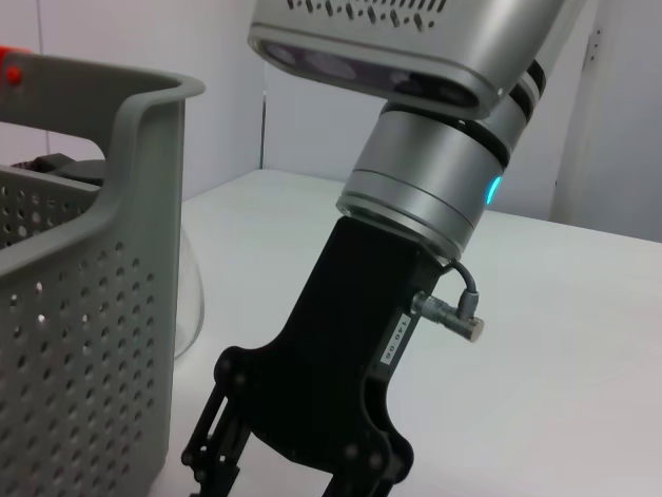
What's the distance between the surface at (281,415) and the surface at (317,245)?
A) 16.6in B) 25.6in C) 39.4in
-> A) 16.6in
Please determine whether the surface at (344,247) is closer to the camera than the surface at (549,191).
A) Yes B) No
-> A) Yes
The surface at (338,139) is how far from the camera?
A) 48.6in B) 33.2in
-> B) 33.2in
